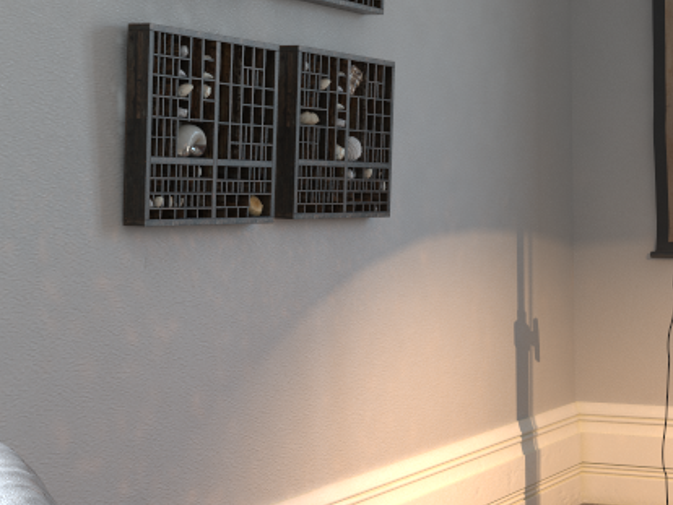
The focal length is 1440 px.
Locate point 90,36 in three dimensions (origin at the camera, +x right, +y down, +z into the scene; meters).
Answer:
(-0.49, -0.43, 2.93)

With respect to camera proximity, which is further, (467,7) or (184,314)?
(467,7)

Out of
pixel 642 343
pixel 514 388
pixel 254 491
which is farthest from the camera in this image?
pixel 642 343

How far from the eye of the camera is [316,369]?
144 inches

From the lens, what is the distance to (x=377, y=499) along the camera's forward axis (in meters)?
3.87

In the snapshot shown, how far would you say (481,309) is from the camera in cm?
446

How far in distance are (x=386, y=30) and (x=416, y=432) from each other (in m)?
1.14

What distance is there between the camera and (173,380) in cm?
316

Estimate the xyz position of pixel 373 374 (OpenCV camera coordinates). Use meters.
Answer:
(0.10, 0.33, 3.89)

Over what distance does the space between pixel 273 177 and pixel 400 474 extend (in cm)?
104

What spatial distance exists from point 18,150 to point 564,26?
108 inches

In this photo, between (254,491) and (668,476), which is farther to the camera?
(668,476)

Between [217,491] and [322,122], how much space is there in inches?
36.4

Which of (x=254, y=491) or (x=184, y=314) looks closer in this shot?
(x=184, y=314)

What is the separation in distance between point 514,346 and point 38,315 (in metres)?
2.19

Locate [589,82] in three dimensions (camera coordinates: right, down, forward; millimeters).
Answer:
(897, -607, 5053)

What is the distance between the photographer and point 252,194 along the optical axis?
330cm

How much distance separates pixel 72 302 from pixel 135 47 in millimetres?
534

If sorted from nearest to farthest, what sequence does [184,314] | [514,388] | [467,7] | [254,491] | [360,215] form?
[184,314]
[254,491]
[360,215]
[467,7]
[514,388]

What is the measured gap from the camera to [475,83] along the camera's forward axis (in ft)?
14.5

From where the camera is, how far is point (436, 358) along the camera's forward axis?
4.21m

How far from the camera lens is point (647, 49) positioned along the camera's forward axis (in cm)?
494

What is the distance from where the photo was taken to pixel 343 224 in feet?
12.3
